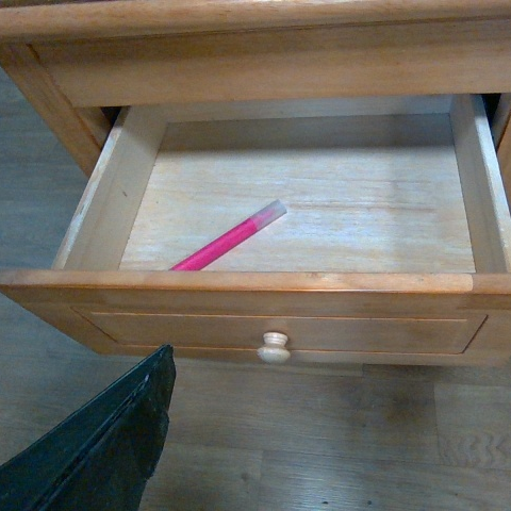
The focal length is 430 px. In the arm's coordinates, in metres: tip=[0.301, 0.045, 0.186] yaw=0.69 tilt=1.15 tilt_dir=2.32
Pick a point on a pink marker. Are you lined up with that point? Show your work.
Pink marker: pixel (228, 241)
Where the gripper would land if it went straight down: below the picture
Error right in the picture ≈ -0.108 m
Error up in the picture ≈ 0.207 m
Picture right, in the arm's axes = (cos(yaw), sin(yaw)) = (cos(0.69), sin(0.69)) = (0.771, 0.637)
Picture up, in the arm's axes = (-sin(yaw), cos(yaw)) = (-0.637, 0.771)
Move = error right × picture right + error up × picture up = -0.108 × (0.771, 0.637) + 0.207 × (-0.637, 0.771) = (-0.215, 0.091) m
Goal = tip + move = (0.301, 0.045) + (-0.215, 0.091) = (0.086, 0.136) m
Length of the move = √((-0.215)² + 0.091²) = 0.233 m
Lined up (within 0.02 m)? 0.233 ≥ 0.02, so no
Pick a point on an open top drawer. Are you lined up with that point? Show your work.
Open top drawer: pixel (284, 283)
Where the gripper would land if it went straight down: below the picture
Error right in the picture ≈ -0.036 m
Error up in the picture ≈ 0.101 m
Picture right, in the arm's axes = (cos(yaw), sin(yaw)) = (cos(0.69), sin(0.69)) = (0.771, 0.637)
Picture up, in the arm's axes = (-sin(yaw), cos(yaw)) = (-0.637, 0.771)
Move = error right × picture right + error up × picture up = -0.036 × (0.771, 0.637) + 0.101 × (-0.637, 0.771) = (-0.092, 0.055) m
Goal = tip + move = (0.301, 0.045) + (-0.092, 0.055) = (0.209, 0.100) m
Length of the move = √((-0.092)² + 0.055²) = 0.107 m
Lined up (within 0.02 m)? 0.107 ≥ 0.02, so no
